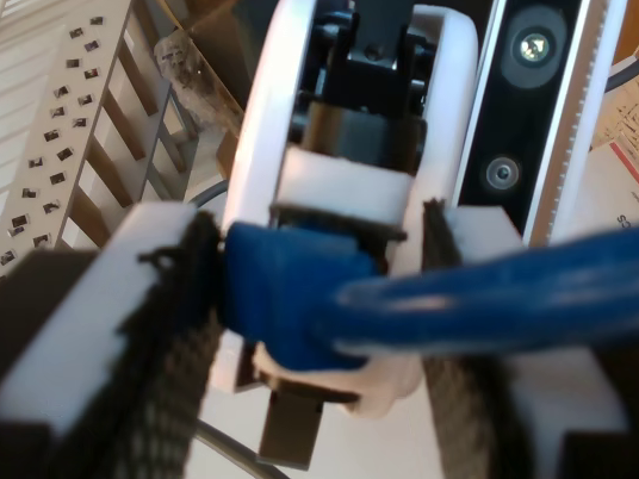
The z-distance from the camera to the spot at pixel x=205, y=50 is 3.13 m.
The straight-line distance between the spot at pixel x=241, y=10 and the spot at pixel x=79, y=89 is 1.53 m.
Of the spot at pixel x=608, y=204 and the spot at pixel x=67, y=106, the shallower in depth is the spot at pixel x=608, y=204.
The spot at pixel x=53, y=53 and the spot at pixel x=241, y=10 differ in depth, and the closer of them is the spot at pixel x=241, y=10.
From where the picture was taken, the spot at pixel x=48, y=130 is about 3.06 m away.
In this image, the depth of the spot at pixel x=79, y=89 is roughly 3.12 m.
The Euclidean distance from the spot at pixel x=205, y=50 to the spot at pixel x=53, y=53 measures 0.65 m.
